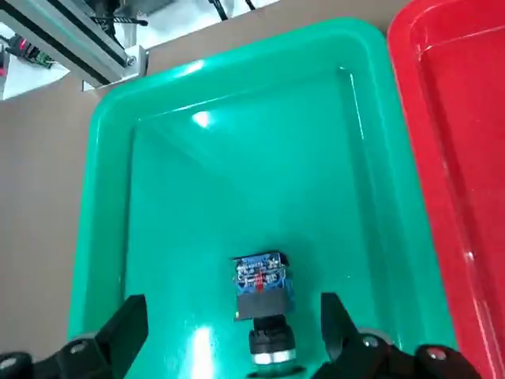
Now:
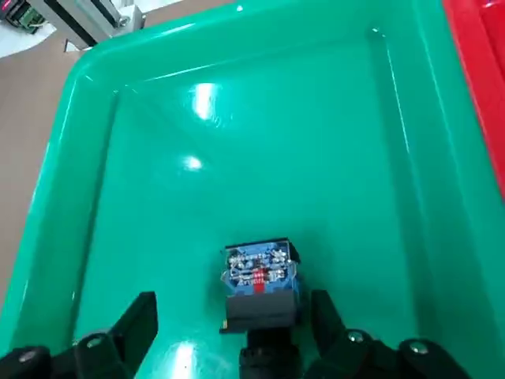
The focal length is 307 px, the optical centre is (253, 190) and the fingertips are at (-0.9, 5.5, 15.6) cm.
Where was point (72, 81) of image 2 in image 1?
[96, 122]
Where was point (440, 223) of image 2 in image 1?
[389, 225]
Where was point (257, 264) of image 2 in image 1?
[257, 271]
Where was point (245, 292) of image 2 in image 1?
[249, 291]
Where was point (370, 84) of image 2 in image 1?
[339, 113]
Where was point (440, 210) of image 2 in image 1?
[389, 216]
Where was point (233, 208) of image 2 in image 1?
[236, 223]
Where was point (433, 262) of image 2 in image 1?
[386, 253]
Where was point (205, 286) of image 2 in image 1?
[218, 283]
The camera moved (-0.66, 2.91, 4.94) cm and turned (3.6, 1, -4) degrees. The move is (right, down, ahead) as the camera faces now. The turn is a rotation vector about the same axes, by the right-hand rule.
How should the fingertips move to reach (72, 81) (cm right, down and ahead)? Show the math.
Same point in image 1: (96, 122)
Lens distortion: small
Corrected for the turn = (96, 122) rotated by (-3.6, -1, 4) degrees = (96, 131)
Disparity in y = 131 - 81 = 50 px
Pixels from centre = 131 - 190 = -59 px
Depth = (focal length * move down - pixels from centre * move ahead) / disparity = (307 * 2.91 - (-59) * 4.94) / 50 = (893.37 - (-291.46)) / 50 = 1184.83 / 50 = 23.7 cm
Right of the camera ~ -14.2 cm
Down from the camera ~ -8.5 cm
From the fingertips = (right, down, depth) - fingertips = (-14.2, -8.5, 23.7) - (-0.9, 5.5, 15.6) = (-13.3, -14.0, 8.1) cm
Between the fingers? no
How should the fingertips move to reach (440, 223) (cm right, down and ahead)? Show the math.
Same point in image 1: (389, 225)
Lens distortion: small
Corrected for the turn = (389, 225) rotated by (-3.6, -1, 4) degrees = (381, 254)
Disparity in x = 381 - 440 = -59 px
Pixels from centre = 381 - 253 = 128 px
Depth = (focal length * move right - pixels from centre * move ahead) / disparity = (307 * (-0.66) - 128 * 4.94) / (-59) = (-202.62 - 632.32) / (-59) = -834.94 / (-59) = 14.2 cm
Right of the camera ~ 8.8 cm
Down from the camera ~ 1.5 cm
From the fingertips = (right, down, depth) - fingertips = (8.8, 1.5, 14.2) - (-0.9, 5.5, 15.6) = (9.7, -4.0, -1.4) cm
Between the fingers? no
